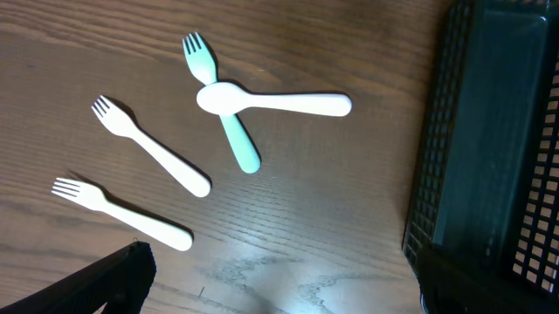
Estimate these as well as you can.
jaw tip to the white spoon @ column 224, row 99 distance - 0.23 meters
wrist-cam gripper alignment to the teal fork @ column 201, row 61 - 0.08 meters to the left; 0.03 meters up
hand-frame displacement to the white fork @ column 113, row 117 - 0.18 meters to the left; 0.02 meters down; 0.22 meters forward
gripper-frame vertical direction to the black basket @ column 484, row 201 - down
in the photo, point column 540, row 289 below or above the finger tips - below
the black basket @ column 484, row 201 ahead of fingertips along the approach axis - 0.17 meters
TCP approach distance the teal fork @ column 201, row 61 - 0.23 meters
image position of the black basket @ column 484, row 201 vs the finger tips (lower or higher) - higher
